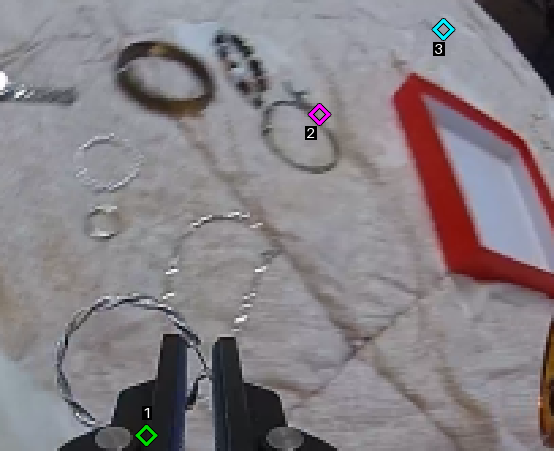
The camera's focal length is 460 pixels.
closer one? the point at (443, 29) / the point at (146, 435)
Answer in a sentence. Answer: The closer one is the point at (146, 435).
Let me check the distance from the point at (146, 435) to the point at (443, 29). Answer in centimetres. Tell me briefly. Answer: About 84.5 cm.
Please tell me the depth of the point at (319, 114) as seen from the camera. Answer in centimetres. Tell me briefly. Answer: 37.7 cm.
